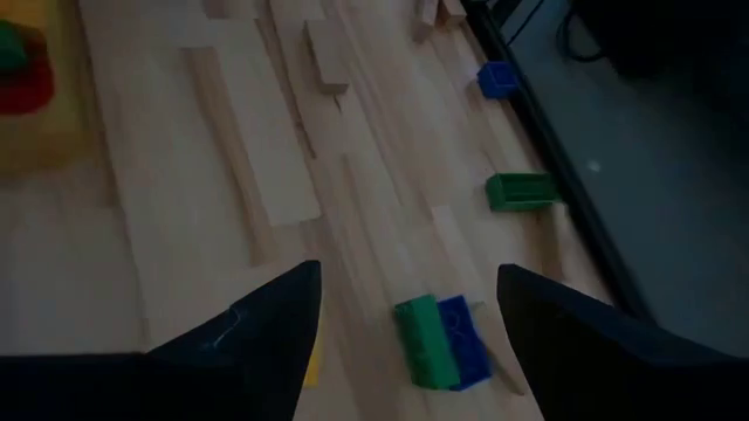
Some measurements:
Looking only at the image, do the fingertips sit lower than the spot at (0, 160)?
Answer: Yes.
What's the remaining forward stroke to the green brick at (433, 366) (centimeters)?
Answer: 11.4 cm.
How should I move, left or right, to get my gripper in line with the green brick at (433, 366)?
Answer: Right.
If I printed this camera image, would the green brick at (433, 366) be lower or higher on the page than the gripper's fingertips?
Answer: Lower.
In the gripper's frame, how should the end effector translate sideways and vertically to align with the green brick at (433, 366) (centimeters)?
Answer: Right by 2.8 cm / down by 13.7 cm.
